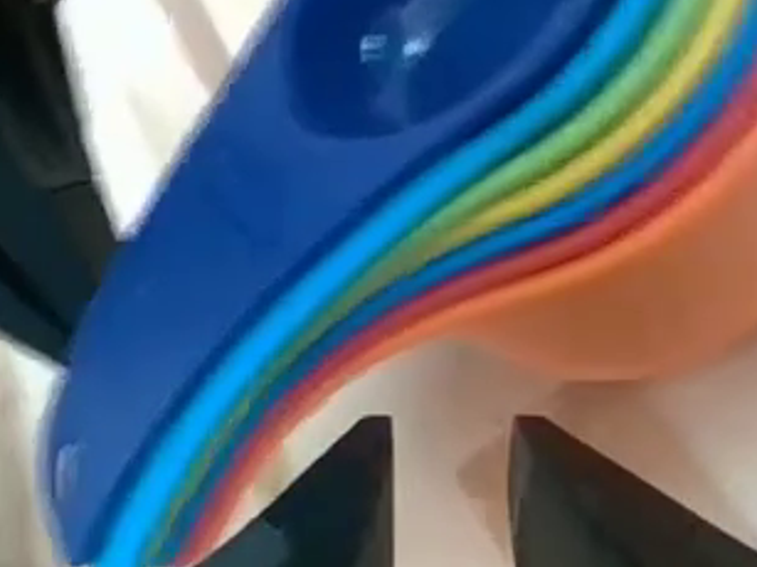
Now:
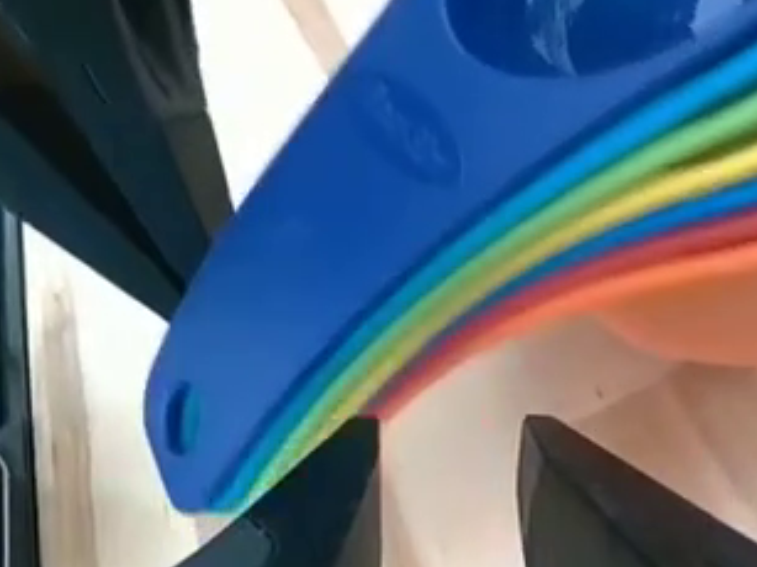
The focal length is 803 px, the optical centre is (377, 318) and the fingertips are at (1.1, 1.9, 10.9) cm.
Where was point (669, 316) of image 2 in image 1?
[526, 337]
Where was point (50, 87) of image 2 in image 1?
out of view
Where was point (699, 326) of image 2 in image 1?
[571, 342]
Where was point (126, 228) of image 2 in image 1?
[17, 288]
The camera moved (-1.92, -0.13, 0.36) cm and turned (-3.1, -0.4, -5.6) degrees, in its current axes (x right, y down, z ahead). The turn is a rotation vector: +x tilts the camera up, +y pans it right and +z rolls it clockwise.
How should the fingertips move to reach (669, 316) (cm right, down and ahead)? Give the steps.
Same point in image 1: (526, 337)
Lens distortion: small
With the camera's turn undone = (526, 337) rotated by (3.1, 0.4, 5.6) degrees = (531, 308)
Shift in x = 531 − 669 = -138 px
Pixels from centre = 531 − 377 = 154 px
Depth = (focal length × move right − pixels from centre × move ahead) ÷ shift = (803 × (-1.92) − 154 × 0.36) ÷ (-138) = (-1541.76 − 55.44) ÷ (-138) = -1597.2 ÷ (-138) = 11.6 cm
Right of the camera = (x − centre x) × depth ÷ focal length = (669 − 377) × 11.6 ÷ 803 = 4.2 cm
Down from the camera = (y − centre y) × depth ÷ focal length = (316 − 318) × 11.6 ÷ 803 = 0.0 cm
Offset = (right, down, depth) − fingertips = (4.2, 0.0, 11.6) − (1.1, 1.9, 10.9) = (3.1, -1.9, 0.7) cm
Between the fingers? maybe
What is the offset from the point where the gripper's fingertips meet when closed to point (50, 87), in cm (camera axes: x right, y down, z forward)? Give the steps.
Same point in image 1: out of view, so can't triangulate
Depth by eye ≈ 12.8 cm
Right of the camera = (x − centre x) × depth ÷ focal length = (50 − 377) × 12.8 ÷ 803 = -5.2 cm
Down from the camera = (y − centre y) × depth ÷ focal length = (87 − 318) × 12.8 ÷ 803 = -3.7 cm
Offset = (right, down, depth) − fingertips = (-5.2, -3.7, 12.8) − (1.1, 1.9, 10.9) = (-6.3, -5.6, 1.9) cm
Between the fingers? no
